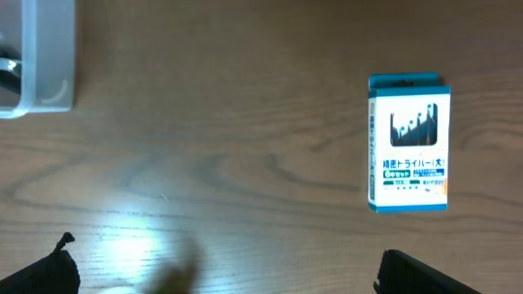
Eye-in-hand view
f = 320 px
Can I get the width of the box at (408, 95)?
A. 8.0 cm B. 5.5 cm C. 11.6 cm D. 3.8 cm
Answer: A
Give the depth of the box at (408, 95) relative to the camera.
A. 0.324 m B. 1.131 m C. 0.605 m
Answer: A
